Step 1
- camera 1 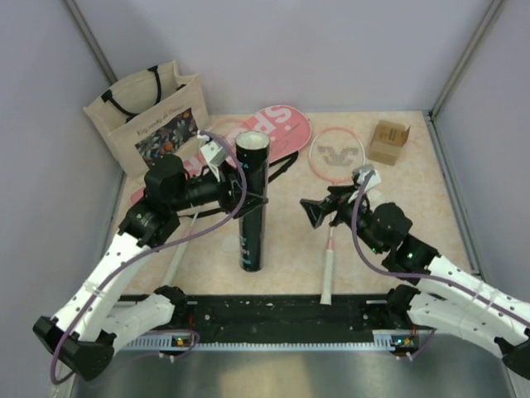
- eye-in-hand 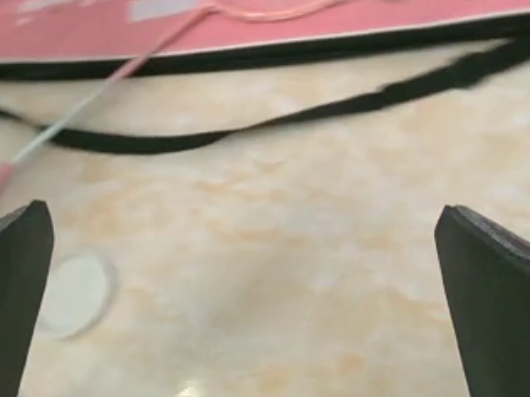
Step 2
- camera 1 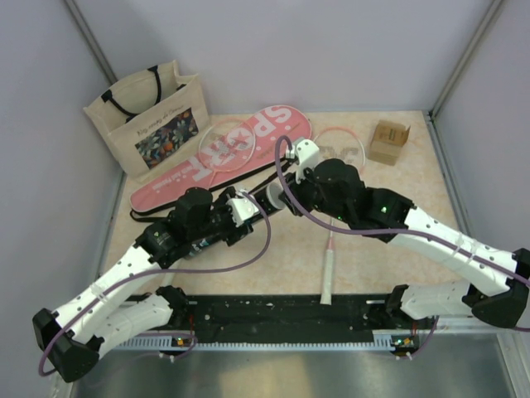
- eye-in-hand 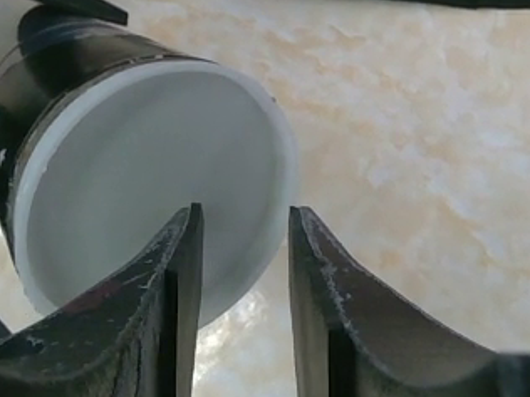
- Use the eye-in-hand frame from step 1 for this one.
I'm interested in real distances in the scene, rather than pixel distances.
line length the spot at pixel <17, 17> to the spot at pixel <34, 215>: 57.9 centimetres
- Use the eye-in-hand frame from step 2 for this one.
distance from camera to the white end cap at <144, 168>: 14.9 centimetres
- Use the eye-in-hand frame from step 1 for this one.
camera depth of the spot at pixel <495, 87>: 46.2 centimetres
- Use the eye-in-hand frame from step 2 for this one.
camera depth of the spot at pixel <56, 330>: 8.1 centimetres
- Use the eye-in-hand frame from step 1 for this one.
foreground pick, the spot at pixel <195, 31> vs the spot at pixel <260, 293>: The spot at pixel <260, 293>
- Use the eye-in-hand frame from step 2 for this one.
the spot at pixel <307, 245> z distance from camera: 11.8 centimetres
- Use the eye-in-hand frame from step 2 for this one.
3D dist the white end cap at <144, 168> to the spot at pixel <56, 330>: 7.1 centimetres
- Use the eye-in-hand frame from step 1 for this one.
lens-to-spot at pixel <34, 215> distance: 13.7 centimetres
